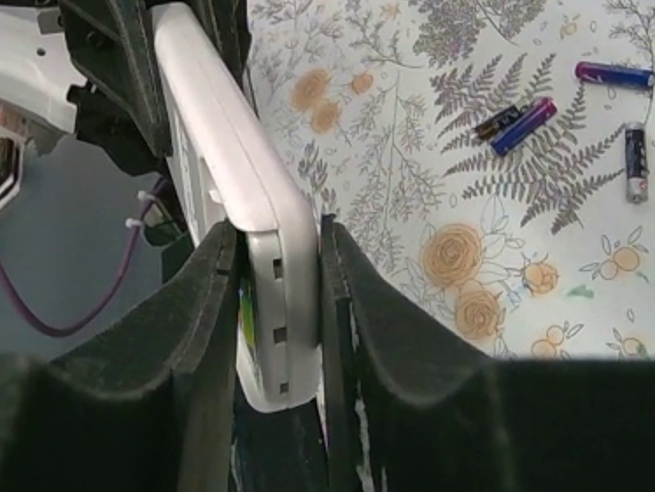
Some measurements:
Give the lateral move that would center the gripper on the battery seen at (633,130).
18.0 centimeters right
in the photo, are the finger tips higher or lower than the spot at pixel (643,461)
higher
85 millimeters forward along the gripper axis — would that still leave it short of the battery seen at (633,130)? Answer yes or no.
yes
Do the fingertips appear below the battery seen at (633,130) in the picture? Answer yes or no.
yes
